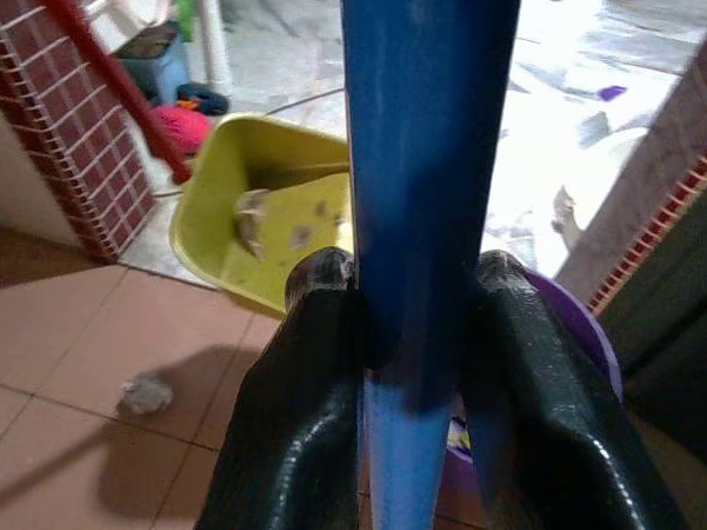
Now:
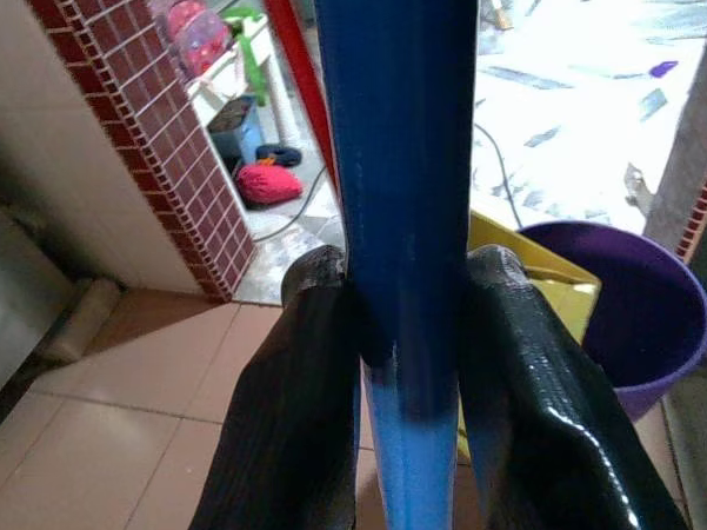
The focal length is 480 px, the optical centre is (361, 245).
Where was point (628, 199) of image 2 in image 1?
[554, 224]
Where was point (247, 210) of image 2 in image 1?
[153, 158]
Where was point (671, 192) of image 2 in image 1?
[601, 233]
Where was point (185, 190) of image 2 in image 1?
[69, 130]
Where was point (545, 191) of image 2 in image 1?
hidden
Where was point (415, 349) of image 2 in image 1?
on the gripper
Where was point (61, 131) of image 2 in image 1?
out of view
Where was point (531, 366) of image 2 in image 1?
on the gripper
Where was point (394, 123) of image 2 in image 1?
moved
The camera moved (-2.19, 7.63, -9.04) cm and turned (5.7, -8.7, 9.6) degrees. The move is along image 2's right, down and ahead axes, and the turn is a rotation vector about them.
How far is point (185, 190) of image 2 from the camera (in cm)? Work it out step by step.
Match in image 1: (69, 130)
Lens distortion: small
With the camera's turn undone = (69, 130) rotated by (-5.7, 8.7, -9.6) degrees = (154, 226)
Disparity in y = 226 - 190 = 36 px
Pixels from centre = 226 - 245 = -19 px
Depth = (focal length * move down - pixels from centre * move ahead) / disparity = (480 * 7.63 - (-19) * (-9.04)) / 36 = (3662.4 - 171.76) / 36 = 3490.64 / 36 = 97.0 cm
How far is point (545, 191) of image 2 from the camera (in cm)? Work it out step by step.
Match in image 1: hidden, so can't triangulate
Depth by eye: about 121.4 cm
